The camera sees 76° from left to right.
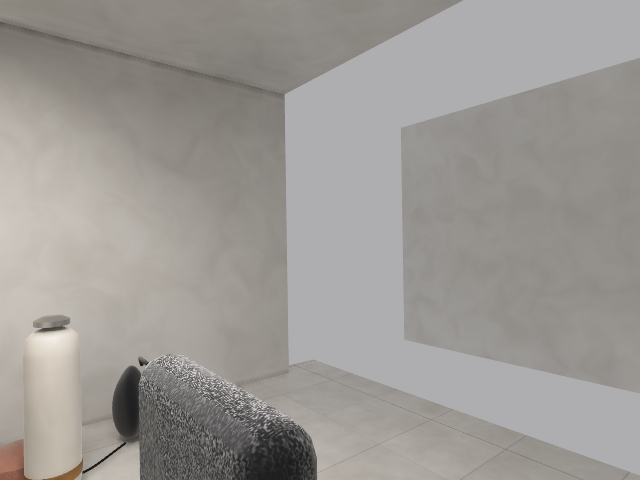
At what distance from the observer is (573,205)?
13.279 feet

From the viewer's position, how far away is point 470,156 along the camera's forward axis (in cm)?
491.8

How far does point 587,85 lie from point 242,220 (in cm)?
361.2

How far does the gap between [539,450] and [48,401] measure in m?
3.022

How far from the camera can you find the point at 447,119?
16.935 feet

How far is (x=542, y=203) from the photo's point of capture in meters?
4.276

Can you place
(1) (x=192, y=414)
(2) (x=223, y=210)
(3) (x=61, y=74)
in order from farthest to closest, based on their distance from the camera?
(2) (x=223, y=210)
(3) (x=61, y=74)
(1) (x=192, y=414)

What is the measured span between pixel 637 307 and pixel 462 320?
1796 mm

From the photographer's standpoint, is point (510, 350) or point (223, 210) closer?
point (223, 210)

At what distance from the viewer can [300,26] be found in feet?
9.860

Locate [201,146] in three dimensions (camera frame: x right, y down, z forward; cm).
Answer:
(-110.6, -87.3, 379.3)

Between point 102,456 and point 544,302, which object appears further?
point 544,302

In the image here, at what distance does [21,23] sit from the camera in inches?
114.40

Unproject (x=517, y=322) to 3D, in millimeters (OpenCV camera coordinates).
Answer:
(2184, 912, 4494)

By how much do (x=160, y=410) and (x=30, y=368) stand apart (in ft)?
6.491

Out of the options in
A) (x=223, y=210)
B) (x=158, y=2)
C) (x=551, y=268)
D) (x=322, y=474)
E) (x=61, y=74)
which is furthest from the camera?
(x=551, y=268)

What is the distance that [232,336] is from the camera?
3964 millimetres

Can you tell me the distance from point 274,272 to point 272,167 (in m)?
1.105

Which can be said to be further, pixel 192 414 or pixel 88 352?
pixel 88 352

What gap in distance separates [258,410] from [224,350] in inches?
138.13

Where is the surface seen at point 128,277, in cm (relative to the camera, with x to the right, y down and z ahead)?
(-159.4, 31.2, 338.3)

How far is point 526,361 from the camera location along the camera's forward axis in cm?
442.2

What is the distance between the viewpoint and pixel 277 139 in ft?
14.168
